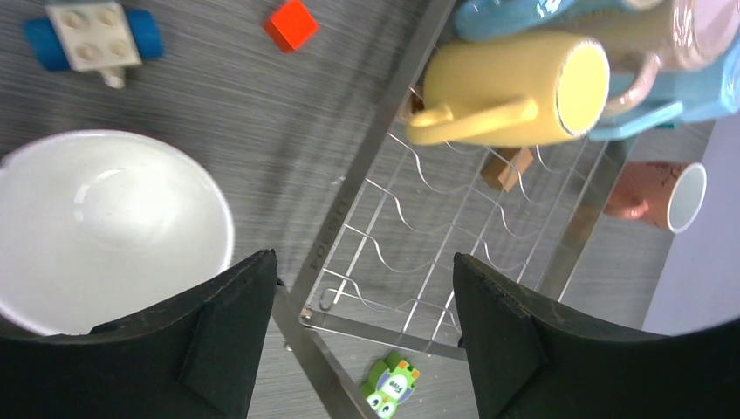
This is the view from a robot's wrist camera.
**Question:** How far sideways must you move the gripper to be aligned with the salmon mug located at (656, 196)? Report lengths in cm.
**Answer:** right by 33.1

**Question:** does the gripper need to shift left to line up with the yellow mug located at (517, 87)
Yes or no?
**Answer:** No

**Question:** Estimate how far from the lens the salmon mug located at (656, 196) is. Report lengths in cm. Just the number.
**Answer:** 42.8

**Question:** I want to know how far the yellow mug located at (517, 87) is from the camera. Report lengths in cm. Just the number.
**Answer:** 22.6

